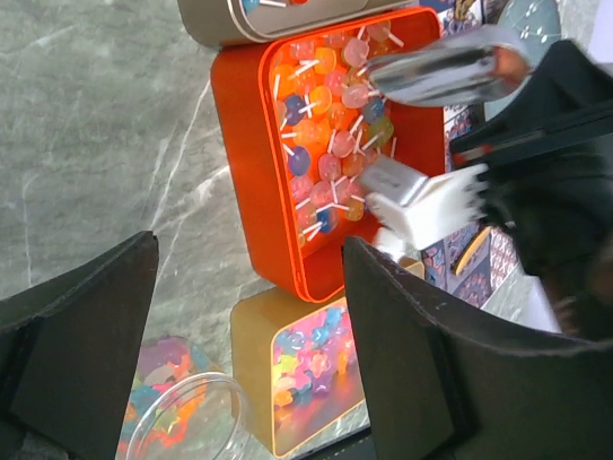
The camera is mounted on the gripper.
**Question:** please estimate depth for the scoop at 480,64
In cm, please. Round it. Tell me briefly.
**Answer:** The scoop at 480,64 has a depth from the camera of 31 cm.

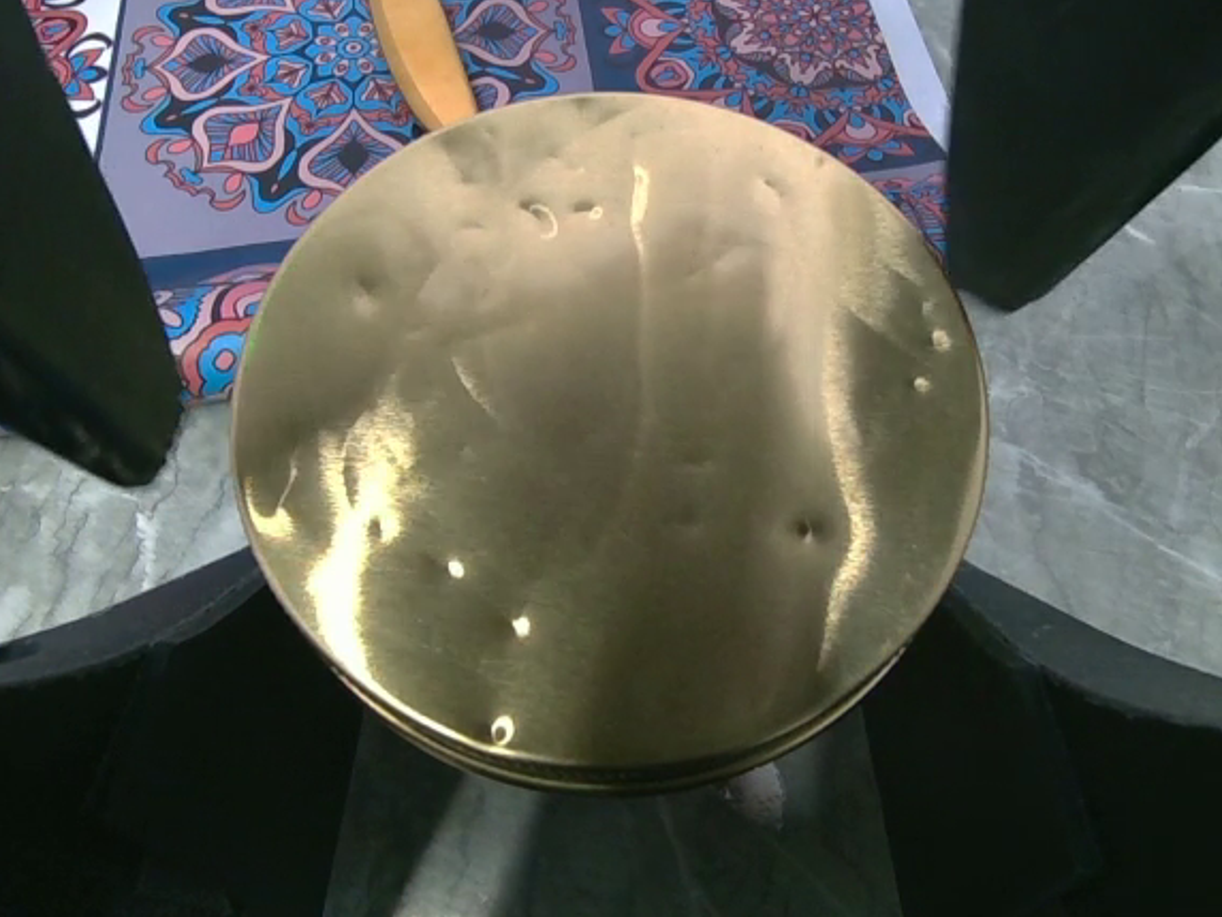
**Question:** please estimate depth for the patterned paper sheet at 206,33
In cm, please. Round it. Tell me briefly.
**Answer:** The patterned paper sheet at 206,33 has a depth from the camera of 21 cm.

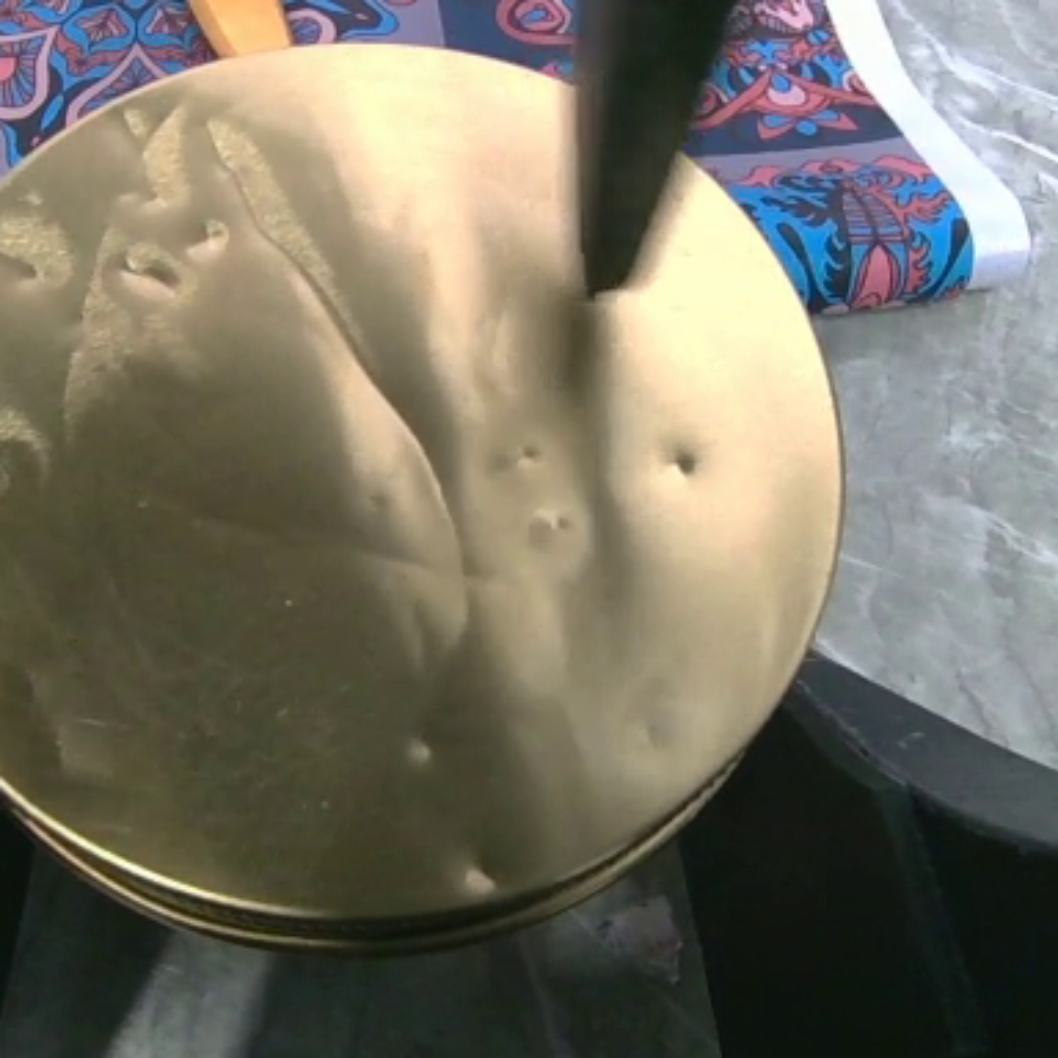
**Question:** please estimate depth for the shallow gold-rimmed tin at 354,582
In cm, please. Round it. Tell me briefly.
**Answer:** The shallow gold-rimmed tin at 354,582 has a depth from the camera of 8 cm.

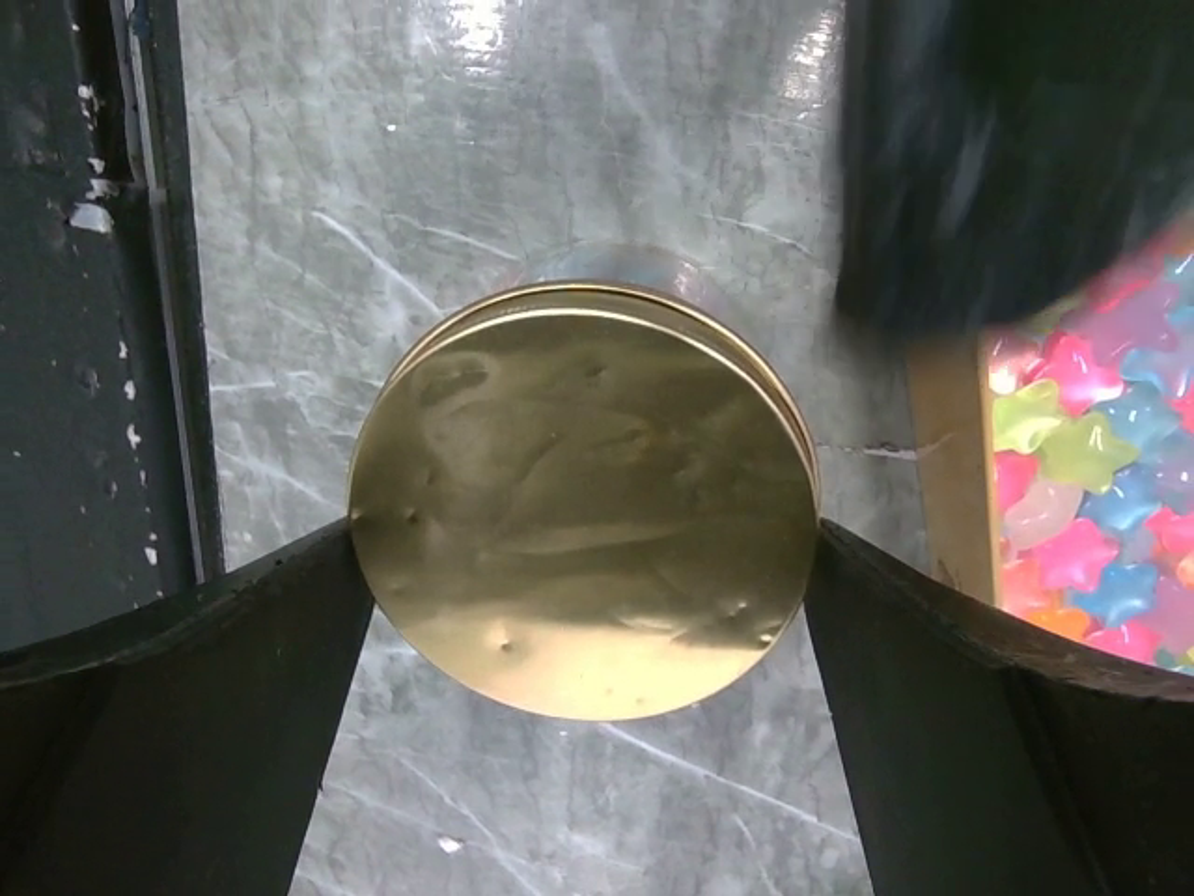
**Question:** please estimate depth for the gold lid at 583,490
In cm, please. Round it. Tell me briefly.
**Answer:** The gold lid at 583,490 has a depth from the camera of 12 cm.

